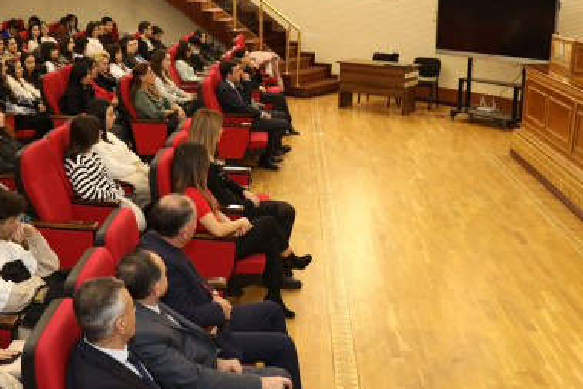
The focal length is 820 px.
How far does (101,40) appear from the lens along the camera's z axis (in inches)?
413

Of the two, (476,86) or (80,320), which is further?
(476,86)

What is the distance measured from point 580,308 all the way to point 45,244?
10.1 feet

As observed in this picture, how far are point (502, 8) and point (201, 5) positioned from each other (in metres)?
4.51

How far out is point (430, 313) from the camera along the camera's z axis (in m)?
4.77

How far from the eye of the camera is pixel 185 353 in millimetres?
2875

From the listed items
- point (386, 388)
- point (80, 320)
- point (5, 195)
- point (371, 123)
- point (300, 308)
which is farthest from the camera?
point (371, 123)

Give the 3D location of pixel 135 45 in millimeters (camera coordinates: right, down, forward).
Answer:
(-1893, -1806, 9665)

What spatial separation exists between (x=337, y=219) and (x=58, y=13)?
9143mm

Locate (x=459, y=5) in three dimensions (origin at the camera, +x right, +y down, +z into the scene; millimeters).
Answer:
(2230, -2519, 10850)

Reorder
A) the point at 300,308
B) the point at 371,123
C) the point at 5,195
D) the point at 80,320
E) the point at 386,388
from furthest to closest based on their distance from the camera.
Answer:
the point at 371,123 > the point at 300,308 > the point at 386,388 > the point at 5,195 > the point at 80,320

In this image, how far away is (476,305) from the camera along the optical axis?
4896 mm

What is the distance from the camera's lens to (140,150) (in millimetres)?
6729

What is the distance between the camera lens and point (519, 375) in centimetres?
410

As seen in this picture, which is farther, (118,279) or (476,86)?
(476,86)

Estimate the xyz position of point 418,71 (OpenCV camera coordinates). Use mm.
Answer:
(1776, -1741, 11517)

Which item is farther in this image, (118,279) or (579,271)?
(579,271)

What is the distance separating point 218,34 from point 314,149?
14.6 feet

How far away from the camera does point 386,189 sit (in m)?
7.31

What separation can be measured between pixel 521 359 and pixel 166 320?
7.09 feet

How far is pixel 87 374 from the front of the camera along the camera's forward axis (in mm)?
2286

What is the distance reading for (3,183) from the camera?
4.67 m

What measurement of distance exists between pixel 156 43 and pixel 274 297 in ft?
23.7
